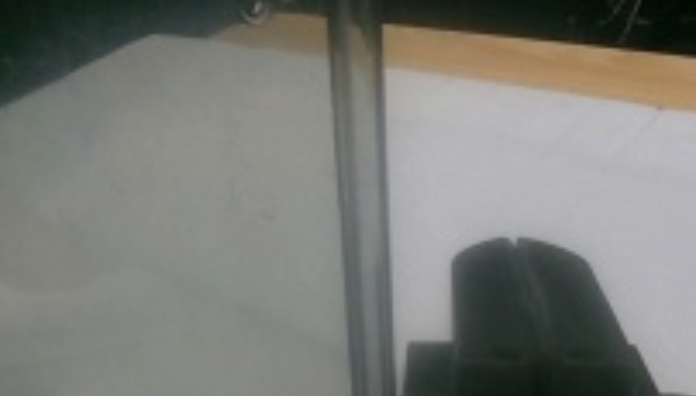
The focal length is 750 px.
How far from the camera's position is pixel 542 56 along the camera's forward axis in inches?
17.74

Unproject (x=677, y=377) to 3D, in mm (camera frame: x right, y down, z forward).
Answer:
(96, 52, 205)

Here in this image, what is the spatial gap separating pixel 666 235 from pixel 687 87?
14.9cm

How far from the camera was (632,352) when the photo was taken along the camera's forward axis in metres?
0.078

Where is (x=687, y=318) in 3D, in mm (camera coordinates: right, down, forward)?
(108, 38, 224)

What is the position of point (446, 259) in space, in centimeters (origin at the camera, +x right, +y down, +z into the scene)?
(3.7, 2.3, 28.0)

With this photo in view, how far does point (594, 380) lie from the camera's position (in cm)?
7.4

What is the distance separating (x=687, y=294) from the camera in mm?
233

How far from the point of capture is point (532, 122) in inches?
13.94

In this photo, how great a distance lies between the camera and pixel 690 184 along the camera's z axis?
0.934 ft

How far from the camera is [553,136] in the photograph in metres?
0.340

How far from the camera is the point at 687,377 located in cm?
20.4

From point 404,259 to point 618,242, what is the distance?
0.263ft

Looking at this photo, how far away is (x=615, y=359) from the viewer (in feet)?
0.247
